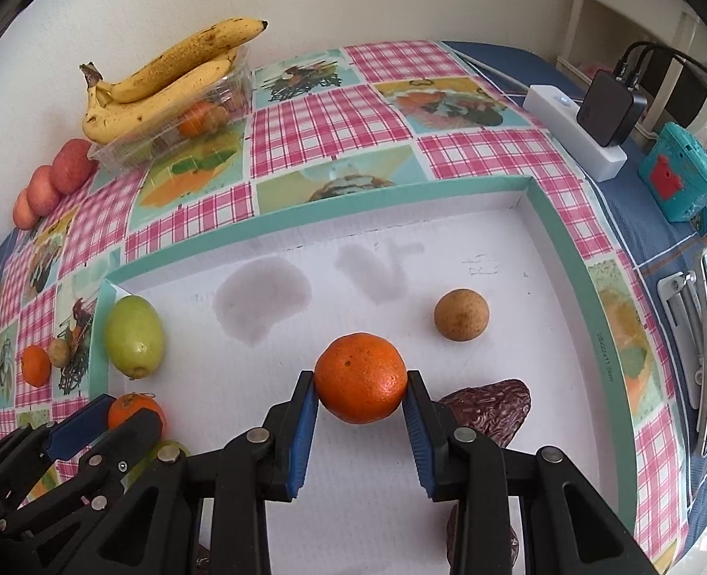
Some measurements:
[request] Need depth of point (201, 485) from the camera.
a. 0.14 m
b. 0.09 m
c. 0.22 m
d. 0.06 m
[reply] d
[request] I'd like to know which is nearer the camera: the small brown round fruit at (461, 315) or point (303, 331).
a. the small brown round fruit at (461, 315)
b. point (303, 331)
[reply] a
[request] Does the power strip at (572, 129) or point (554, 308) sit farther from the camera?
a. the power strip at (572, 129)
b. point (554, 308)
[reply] a
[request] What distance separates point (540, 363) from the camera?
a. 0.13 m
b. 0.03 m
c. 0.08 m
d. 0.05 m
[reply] a
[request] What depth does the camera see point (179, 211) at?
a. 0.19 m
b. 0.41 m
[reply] a
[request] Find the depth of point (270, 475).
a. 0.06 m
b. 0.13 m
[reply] a
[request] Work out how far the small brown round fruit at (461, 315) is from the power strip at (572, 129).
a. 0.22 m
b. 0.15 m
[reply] a
